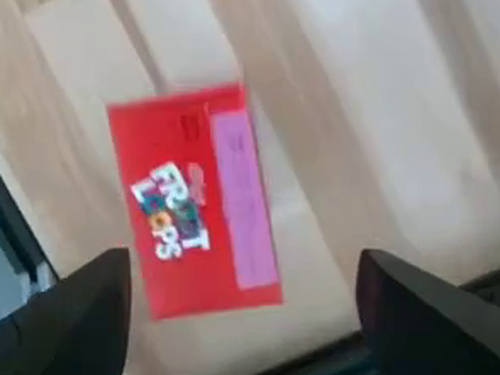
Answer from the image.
Operator: Measure the red cereal box at [183, 133] for me, longest side.
Robot: approximately 70mm
Operator: How much is the width of the red cereal box at [183, 133]?
Robot: approximately 42mm
Operator: From where this photo was taken, how far away is the red cereal box at [183, 133]?
Robot: approximately 166mm
